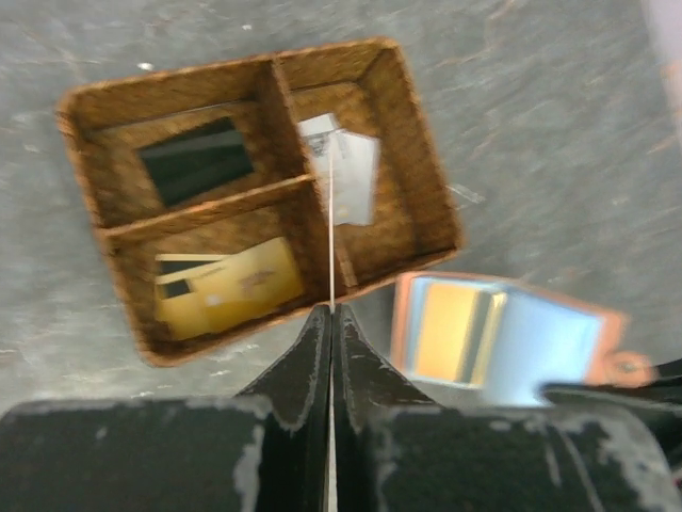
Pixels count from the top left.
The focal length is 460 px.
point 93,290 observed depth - 352 millimeters
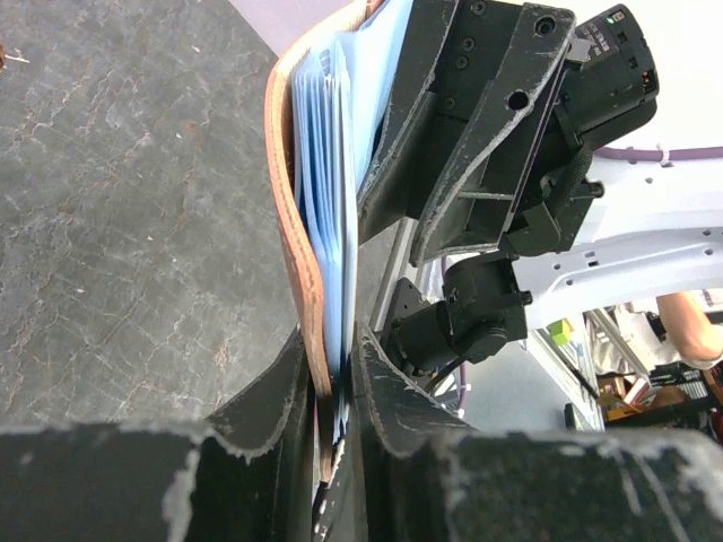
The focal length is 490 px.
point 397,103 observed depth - 196 millimeters
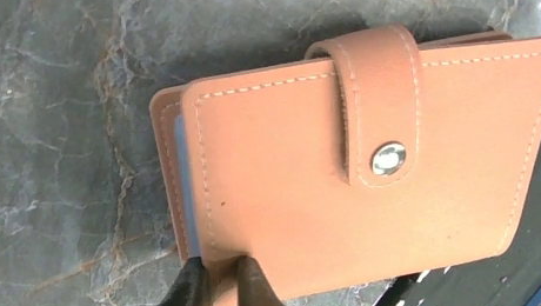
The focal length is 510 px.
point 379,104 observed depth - 124 millimeters
